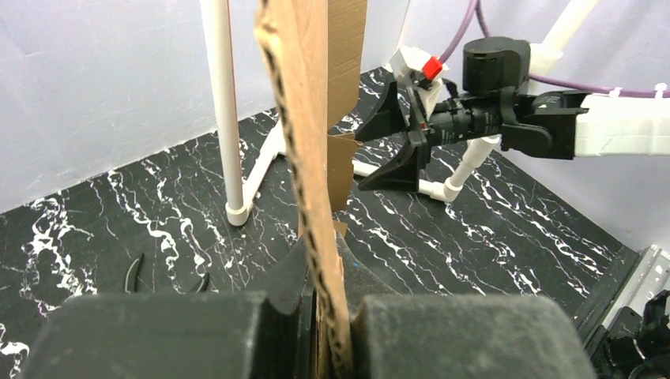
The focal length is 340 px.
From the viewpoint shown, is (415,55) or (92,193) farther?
(92,193)

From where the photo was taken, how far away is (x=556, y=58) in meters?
0.434

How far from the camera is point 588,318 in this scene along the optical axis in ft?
1.882

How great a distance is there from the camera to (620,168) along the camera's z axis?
659 millimetres

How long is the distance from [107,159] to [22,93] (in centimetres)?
16.8

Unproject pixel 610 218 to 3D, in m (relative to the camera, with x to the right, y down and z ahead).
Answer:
(0.591, 0.054, 0.708)

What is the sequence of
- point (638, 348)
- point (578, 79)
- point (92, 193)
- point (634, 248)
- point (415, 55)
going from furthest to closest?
1. point (634, 248)
2. point (578, 79)
3. point (92, 193)
4. point (638, 348)
5. point (415, 55)

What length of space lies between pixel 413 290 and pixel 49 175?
2.084ft

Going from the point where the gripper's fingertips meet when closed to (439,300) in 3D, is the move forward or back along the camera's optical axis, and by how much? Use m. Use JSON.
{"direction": "back", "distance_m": 0.116}

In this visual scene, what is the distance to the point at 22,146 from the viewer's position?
20.06 inches

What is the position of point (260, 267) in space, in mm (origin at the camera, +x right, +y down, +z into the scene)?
(-110, 120, 550)

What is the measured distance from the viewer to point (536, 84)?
1.500ft

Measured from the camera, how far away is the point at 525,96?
0.408 metres

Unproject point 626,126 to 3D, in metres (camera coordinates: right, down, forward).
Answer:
(0.296, -0.066, 0.336)

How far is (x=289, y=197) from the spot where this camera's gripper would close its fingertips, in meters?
0.497

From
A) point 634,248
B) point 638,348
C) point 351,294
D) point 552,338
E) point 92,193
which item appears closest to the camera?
point 552,338

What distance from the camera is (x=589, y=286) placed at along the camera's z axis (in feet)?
2.011

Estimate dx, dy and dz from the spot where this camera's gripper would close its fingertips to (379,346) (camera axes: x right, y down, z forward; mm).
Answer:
(7, -3, -116)

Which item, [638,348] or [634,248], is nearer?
[638,348]

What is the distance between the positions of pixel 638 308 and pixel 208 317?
819mm

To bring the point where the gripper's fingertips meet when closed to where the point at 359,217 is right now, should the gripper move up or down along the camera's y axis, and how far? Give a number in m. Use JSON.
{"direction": "down", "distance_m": 0.028}

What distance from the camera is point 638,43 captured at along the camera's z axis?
55.9 centimetres

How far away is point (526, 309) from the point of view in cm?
3.3

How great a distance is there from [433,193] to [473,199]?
98mm

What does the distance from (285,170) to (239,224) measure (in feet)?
0.509

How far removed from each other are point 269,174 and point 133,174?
24.7cm
